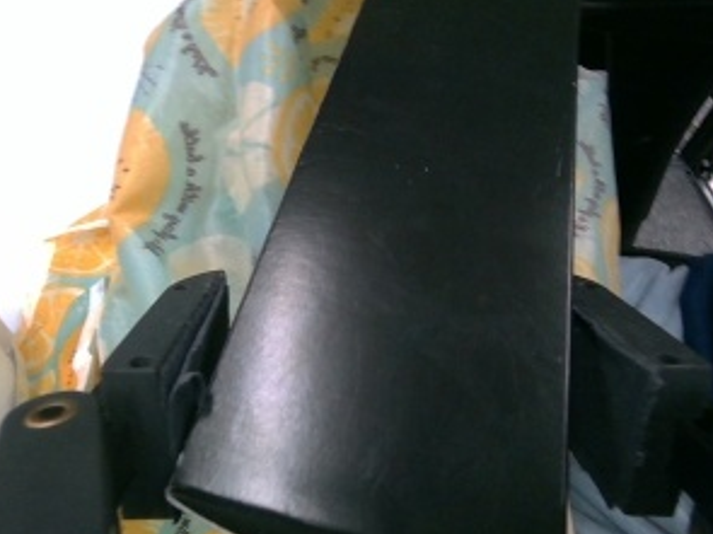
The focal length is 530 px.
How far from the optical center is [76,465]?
55 mm

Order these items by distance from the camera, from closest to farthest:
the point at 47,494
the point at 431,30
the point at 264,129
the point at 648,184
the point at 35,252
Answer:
the point at 47,494, the point at 431,30, the point at 264,129, the point at 35,252, the point at 648,184

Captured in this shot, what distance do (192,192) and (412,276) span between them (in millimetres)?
100

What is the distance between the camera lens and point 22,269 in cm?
25.3

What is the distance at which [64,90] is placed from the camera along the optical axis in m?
0.347

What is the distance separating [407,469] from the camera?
0.209 feet

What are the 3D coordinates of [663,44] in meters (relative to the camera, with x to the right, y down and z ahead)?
(0.233, -0.169, 0.411)

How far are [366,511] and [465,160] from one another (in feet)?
0.189

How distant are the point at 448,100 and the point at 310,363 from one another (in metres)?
0.056

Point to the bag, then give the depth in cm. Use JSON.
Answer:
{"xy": [165, 165], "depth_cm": 15.9}

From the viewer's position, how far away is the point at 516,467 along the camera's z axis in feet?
0.210

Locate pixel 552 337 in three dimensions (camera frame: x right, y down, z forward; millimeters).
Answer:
(27, 10, 74)

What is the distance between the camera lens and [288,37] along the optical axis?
0.526 ft

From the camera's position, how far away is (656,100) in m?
0.450

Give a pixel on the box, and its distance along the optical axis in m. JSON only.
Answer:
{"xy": [421, 283], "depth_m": 0.078}

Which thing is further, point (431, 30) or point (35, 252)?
point (35, 252)

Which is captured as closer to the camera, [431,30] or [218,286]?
[218,286]

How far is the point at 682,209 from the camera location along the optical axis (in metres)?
1.379

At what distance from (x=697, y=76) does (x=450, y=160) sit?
0.447 meters
